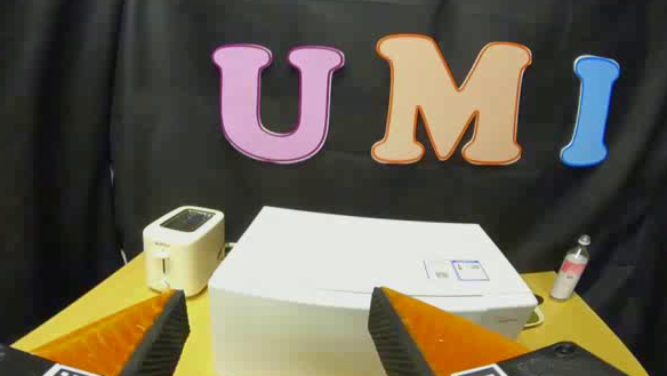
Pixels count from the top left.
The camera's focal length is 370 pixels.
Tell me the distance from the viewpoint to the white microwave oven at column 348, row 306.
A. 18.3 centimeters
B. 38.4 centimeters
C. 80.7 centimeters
B
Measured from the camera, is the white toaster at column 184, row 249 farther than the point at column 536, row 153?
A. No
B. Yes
A
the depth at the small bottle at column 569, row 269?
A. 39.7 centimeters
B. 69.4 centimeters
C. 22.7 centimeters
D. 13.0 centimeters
B
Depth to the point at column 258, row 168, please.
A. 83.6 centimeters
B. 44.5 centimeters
A
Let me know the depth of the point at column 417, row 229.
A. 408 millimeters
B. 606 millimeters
B
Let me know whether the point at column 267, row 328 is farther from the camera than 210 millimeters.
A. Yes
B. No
A
